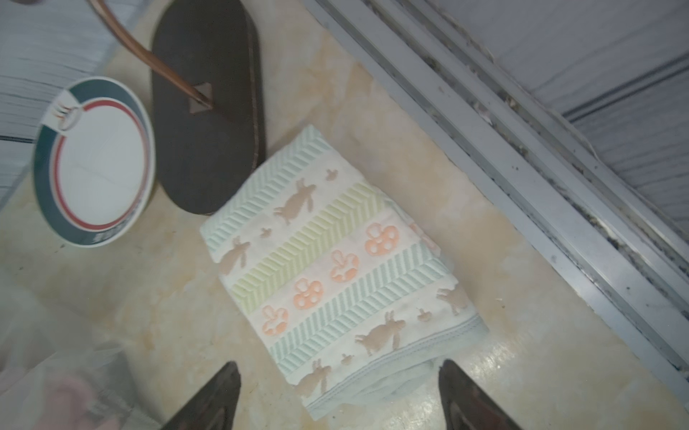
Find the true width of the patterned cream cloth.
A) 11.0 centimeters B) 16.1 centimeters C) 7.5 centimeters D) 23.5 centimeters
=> B
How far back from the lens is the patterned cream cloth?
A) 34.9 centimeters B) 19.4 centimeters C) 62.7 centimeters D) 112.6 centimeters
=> B
